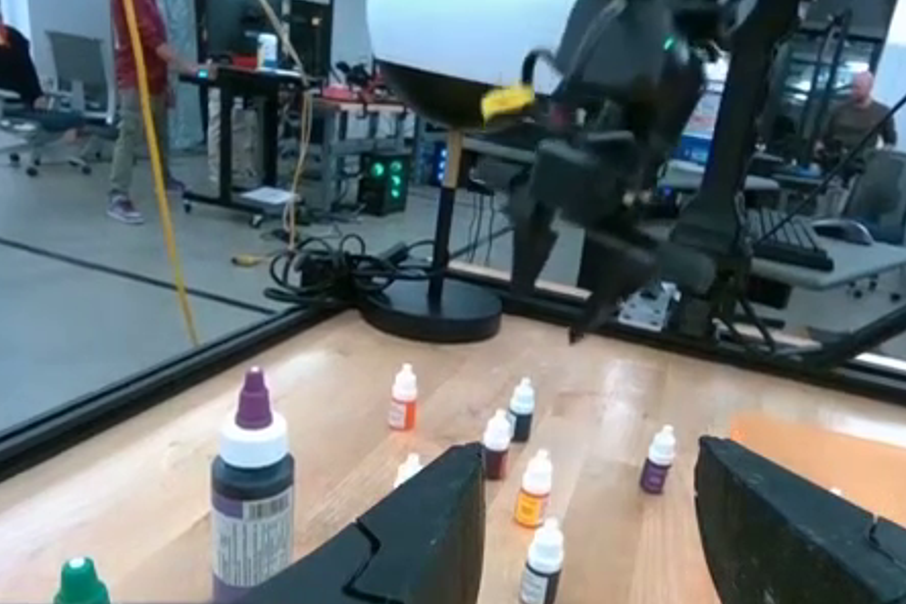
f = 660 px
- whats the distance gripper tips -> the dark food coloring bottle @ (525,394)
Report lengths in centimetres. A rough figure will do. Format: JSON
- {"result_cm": 39}
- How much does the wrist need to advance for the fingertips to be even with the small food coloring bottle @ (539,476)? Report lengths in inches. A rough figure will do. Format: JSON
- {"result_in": 10}
